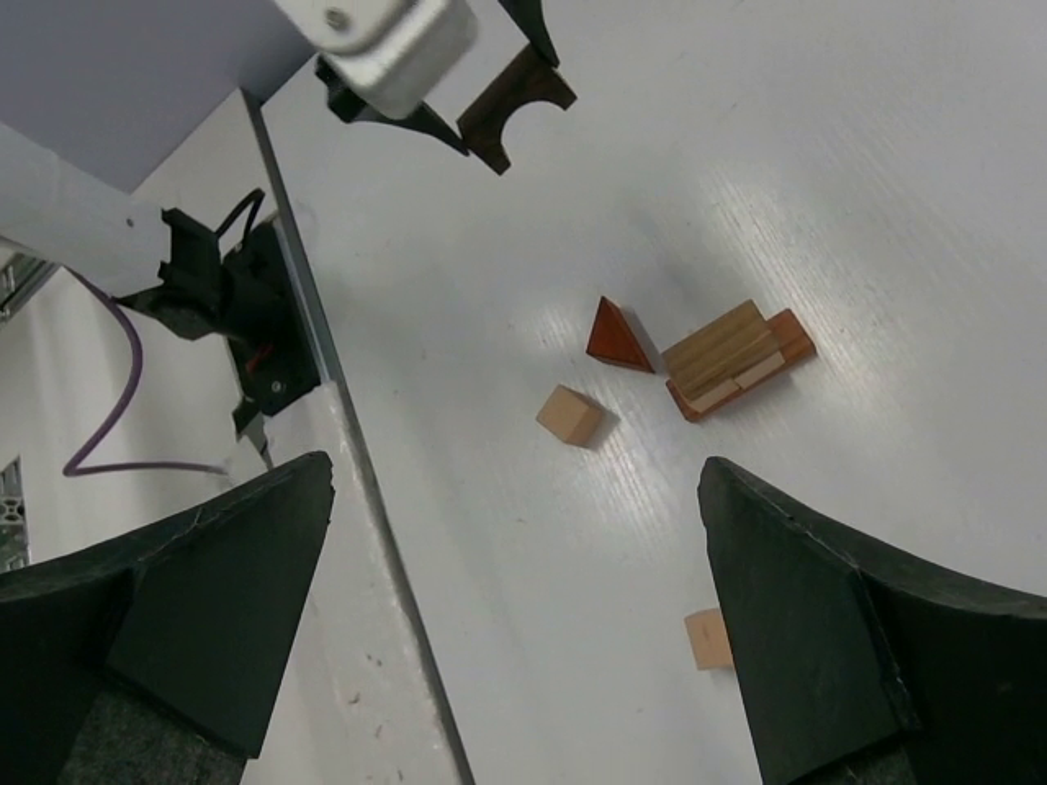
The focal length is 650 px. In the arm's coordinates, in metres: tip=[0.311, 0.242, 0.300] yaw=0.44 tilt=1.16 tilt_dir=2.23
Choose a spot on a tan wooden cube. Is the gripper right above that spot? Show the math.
Tan wooden cube: pixel (568, 416)
Spot straight below the gripper: (745, 514)
Offset right in the image ≈ -0.105 m
Offset up in the image ≈ 0.065 m
Image right, in the arm's axes = (cos(yaw), sin(yaw)) = (cos(0.44), sin(0.44)) = (0.905, 0.426)
Image up, in the arm's axes = (-sin(yaw), cos(yaw)) = (-0.426, 0.905)
Move = offset right · image right + offset up · image up = -0.105 · (0.905, 0.426) + 0.065 · (-0.426, 0.905) = (-0.123, 0.014) m
Goal = tip + move = (0.311, 0.242) + (-0.123, 0.014) = (0.188, 0.256) m
Length of the move = √((-0.123)² + 0.014²) = 0.124 m
Lined up (within 0.02 m)? 0.124 ≥ 0.02, so no
